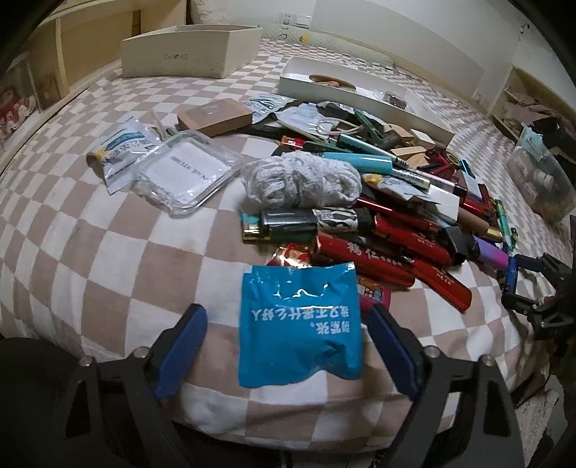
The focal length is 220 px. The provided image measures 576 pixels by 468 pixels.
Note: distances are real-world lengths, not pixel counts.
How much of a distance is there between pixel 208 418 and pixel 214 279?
78 millimetres

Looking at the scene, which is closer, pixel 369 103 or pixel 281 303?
pixel 281 303

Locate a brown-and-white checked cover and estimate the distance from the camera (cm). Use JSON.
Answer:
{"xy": [107, 252], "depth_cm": 11.1}

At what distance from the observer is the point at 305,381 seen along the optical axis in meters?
0.098

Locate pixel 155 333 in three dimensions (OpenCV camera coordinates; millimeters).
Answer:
(-70, 46, 98)

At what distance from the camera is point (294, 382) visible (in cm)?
9.6

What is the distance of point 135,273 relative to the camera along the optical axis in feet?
0.362

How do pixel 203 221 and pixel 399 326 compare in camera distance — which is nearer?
pixel 399 326

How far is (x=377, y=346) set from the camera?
9.5cm

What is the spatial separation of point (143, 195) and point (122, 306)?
0.086m

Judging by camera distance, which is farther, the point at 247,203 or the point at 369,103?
the point at 369,103

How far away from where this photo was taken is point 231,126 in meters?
0.207

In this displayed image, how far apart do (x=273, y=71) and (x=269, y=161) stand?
0.472 metres

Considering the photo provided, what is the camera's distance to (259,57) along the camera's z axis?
1.581 ft

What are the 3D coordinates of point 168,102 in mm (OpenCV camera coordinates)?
(-177, -219, 247)

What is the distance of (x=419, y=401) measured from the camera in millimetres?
44

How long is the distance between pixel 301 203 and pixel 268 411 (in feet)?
0.411

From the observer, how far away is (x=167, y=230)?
130mm
